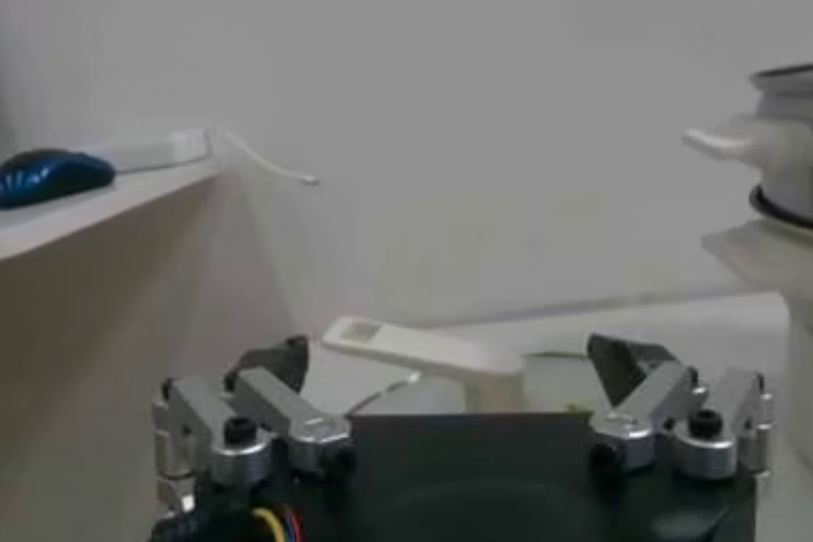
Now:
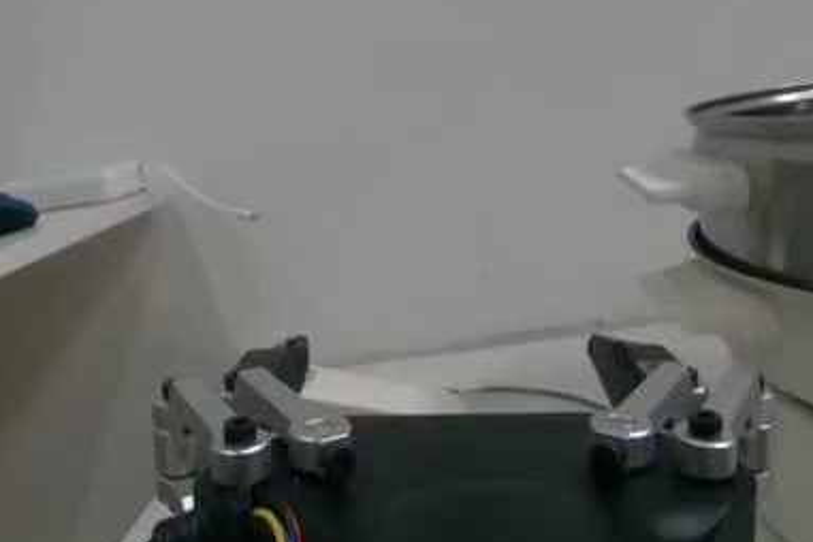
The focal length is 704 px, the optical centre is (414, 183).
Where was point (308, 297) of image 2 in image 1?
[363, 263]
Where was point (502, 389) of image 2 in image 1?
[554, 354]
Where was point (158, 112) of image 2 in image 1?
[223, 81]
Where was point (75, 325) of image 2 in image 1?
[141, 285]
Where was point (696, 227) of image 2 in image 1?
[758, 190]
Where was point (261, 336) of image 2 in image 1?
[314, 304]
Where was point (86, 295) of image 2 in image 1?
[151, 257]
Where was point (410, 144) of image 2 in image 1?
[466, 115]
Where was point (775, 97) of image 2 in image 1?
out of view
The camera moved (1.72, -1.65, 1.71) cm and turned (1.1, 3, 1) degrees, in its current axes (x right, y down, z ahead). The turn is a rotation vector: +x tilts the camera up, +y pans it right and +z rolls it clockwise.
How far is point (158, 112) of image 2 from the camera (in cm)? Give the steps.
In image 1: (223, 81)
Lens distortion: small
Corrected for the turn = (223, 81) rotated by (-1.1, -3, -1) degrees = (182, 97)
Parallax in x = 182 − 158 = 24 px
Pixels from centre = 182 − 414 = -232 px
Depth = (focal length × move right − pixels from centre × move ahead) ÷ parallax = (704 × 1.72 − (-232) × 1.71) ÷ 24 = (1210.88 − (-396.72)) ÷ 24 = 1607.6 ÷ 24 = 67.0 cm
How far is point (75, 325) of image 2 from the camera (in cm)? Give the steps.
In image 1: (141, 285)
Lens distortion: small
Corrected for the turn = (141, 285) rotated by (-1.1, -3, -1) degrees = (99, 306)
Parallax in x = 99 − 75 = 24 px
Pixels from centre = 99 − 414 = -315 px
Depth = (focal length × move right − pixels from centre × move ahead) ÷ parallax = (704 × 1.72 − (-315) × 1.71) ÷ 24 = (1210.88 − (-538.65)) ÷ 24 = 1749.53 ÷ 24 = 72.9 cm
